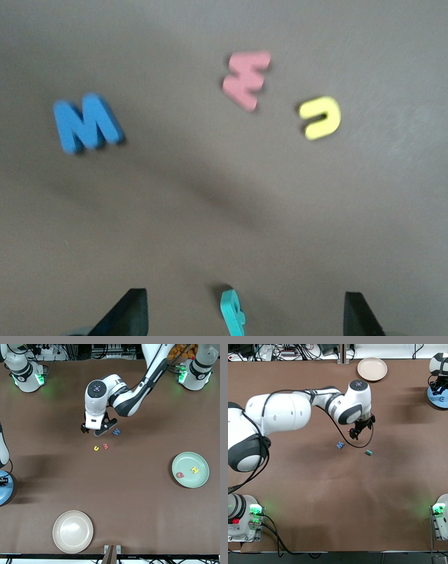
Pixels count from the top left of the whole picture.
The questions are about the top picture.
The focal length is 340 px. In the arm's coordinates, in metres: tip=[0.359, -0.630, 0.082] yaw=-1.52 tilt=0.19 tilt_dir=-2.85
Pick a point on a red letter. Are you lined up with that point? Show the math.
Red letter: at (247, 78)
Going straight down, the gripper lands at: (248, 235)
Offset right in the image ≈ 0.003 m
Offset up in the image ≈ 0.110 m
Image right, in the arm's axes = (cos(yaw), sin(yaw)) = (cos(-1.52), sin(-1.52)) = (0.051, -0.999)
Image up, in the arm's axes = (-sin(yaw), cos(yaw)) = (0.999, 0.051)
Move = offset right × image right + offset up × image up = 0.003 × (0.051, -0.999) + 0.110 × (0.999, 0.051) = (0.110, 0.003) m
Goal = tip + move = (0.359, -0.630) + (0.110, 0.003) = (0.469, -0.627) m
Length of the move = √(0.110² + 0.003²) = 0.110 m
Lined up (within 0.02 m)? 0.110 ≥ 0.02, so no
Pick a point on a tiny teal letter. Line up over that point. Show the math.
Tiny teal letter: at (232, 313)
Going straight down, the gripper lands at: (248, 235)
Offset right in the image ≈ -0.013 m
Offset up in the image ≈ -0.051 m
Image right, in the arm's axes = (cos(yaw), sin(yaw)) = (cos(-1.52), sin(-1.52)) = (0.051, -0.999)
Image up, in the arm's axes = (-sin(yaw), cos(yaw)) = (0.999, 0.051)
Move = offset right × image right + offset up × image up = -0.013 × (0.051, -0.999) + (-0.051) × (0.999, 0.051) = (-0.052, 0.010) m
Goal = tip + move = (0.359, -0.630) + (-0.052, 0.010) = (0.307, -0.620) m
Length of the move = √((-0.052)² + 0.010²) = 0.053 m
Lined up already (within 0.02 m)? 0.053 ≥ 0.02, so no
